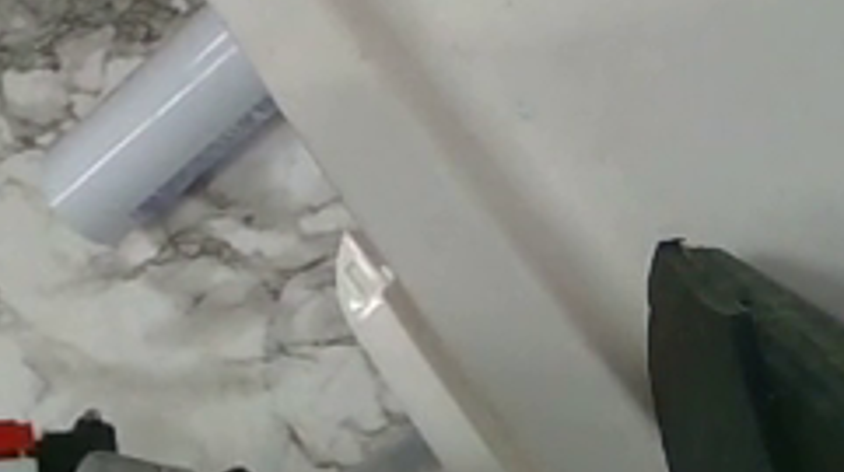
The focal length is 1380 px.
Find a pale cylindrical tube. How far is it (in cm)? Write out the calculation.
Position in the image: (187, 110)
Endpoints: (115, 91), (197, 178)
Size in pixels = sqrt((197 - 115)^2 + (178 - 91)^2) = 120 px
Physical size ≈ 4.2 cm
Distance from the camera = focal length * physical size / size in pixels = 1380 * 4.2 / 120 = 48.3 cm
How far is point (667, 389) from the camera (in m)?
0.143
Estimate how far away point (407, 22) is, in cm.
17.8
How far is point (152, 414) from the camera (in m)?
0.509
